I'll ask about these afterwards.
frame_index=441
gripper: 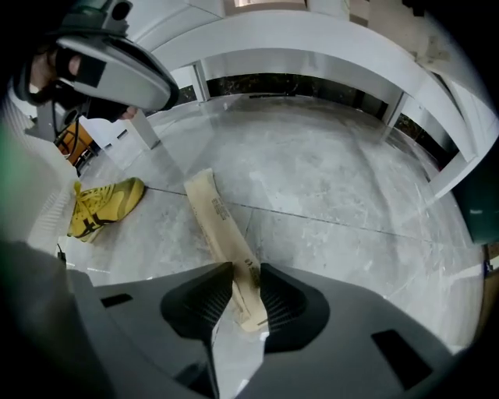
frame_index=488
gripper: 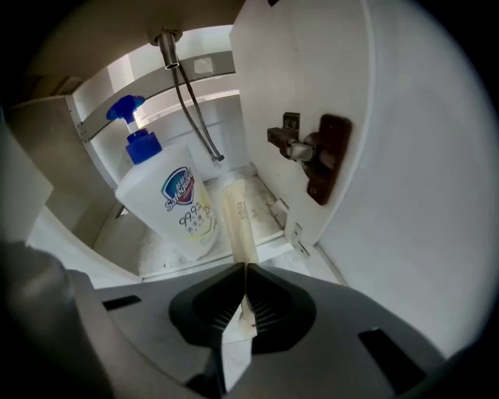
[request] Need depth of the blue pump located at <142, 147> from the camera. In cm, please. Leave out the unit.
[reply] 7.5
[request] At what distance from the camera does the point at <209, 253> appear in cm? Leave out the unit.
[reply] 16.8
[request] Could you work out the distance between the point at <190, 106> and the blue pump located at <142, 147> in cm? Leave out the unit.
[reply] 39.9
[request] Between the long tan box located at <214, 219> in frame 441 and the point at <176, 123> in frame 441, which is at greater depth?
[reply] point at <176, 123> in frame 441
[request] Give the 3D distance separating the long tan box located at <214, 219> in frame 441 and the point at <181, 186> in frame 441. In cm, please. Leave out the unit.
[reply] 9.4
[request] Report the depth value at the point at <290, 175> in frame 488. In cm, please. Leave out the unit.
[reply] 13.6
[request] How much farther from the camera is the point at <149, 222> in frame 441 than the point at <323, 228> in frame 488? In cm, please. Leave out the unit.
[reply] 6.8
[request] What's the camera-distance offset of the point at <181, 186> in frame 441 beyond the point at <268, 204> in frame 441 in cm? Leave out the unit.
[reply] 3.3
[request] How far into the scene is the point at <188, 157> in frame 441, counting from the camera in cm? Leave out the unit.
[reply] 22.0
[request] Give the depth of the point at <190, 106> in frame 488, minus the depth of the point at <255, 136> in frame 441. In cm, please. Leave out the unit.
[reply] 9.4
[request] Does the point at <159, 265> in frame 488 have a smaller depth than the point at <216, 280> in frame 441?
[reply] No
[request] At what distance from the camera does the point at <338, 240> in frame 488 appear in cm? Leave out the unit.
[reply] 7.6
